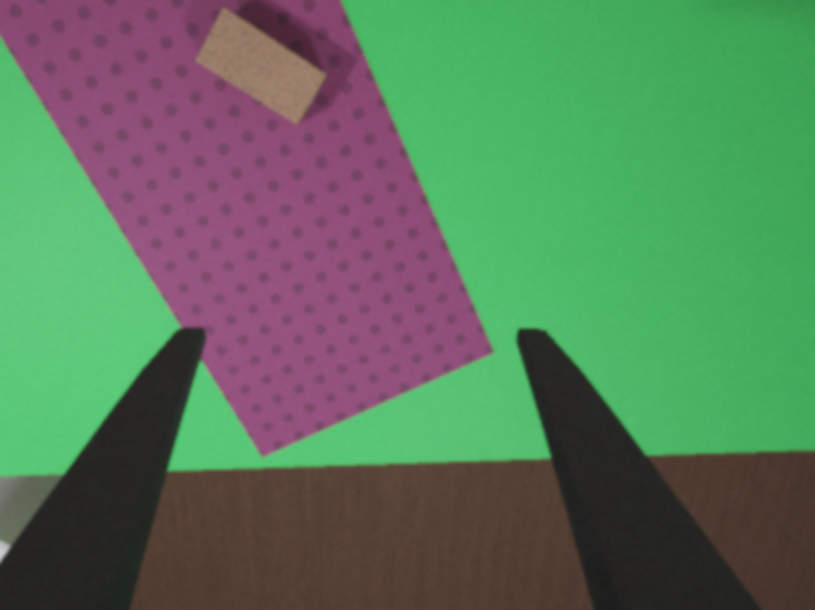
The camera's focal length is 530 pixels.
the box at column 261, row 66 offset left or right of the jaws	6.4 cm left
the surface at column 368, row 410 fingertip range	34.9 cm
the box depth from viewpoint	34.7 cm
